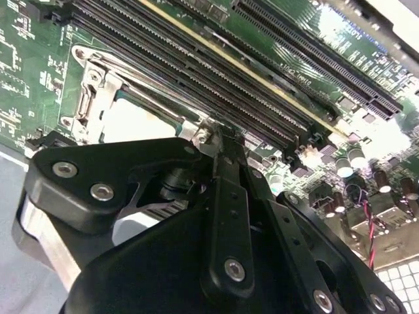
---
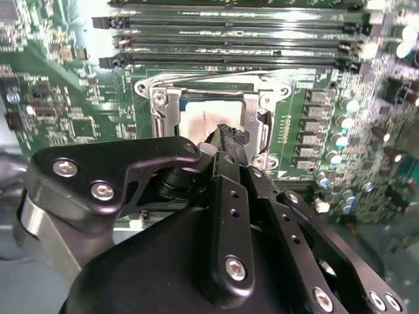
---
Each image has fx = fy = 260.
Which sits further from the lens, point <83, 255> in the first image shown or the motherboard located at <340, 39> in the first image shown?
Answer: The motherboard located at <340, 39> in the first image shown, I'd say.
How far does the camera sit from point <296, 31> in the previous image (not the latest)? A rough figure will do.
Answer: Depth: 10cm.
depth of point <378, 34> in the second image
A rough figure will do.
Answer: Depth: 14cm.
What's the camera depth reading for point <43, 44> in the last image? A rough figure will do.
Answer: Around 16cm.
